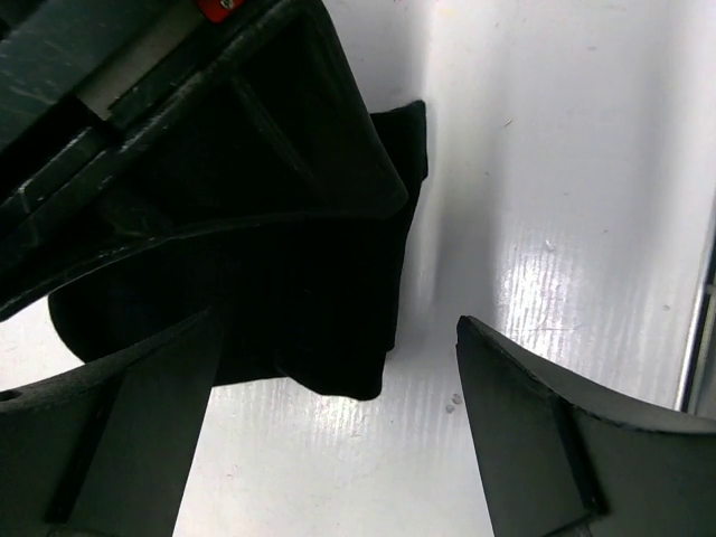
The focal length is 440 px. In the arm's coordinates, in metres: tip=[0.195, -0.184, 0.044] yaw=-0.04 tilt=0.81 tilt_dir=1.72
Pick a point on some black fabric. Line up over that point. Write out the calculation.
Black fabric: at (302, 291)
Spot straight below the gripper: (357, 307)
Error right in the image ≈ -0.023 m
Error up in the image ≈ 0.006 m
Image right, in the arm's axes = (cos(yaw), sin(yaw)) = (cos(-0.04), sin(-0.04)) = (0.999, -0.040)
Image up, in the arm's axes = (-sin(yaw), cos(yaw)) = (0.040, 0.999)
Move = error right * image right + error up * image up = -0.023 * (0.999, -0.040) + 0.006 * (0.040, 0.999) = (-0.023, 0.007) m
Target = tip + move = (0.195, -0.184) + (-0.023, 0.007) = (0.172, -0.177) m
Distance to move = sqrt((-0.023)^2 + 0.007^2) = 0.024 m
Lined up before the move (within 0.02 m)? 0.024 >= 0.02, so no
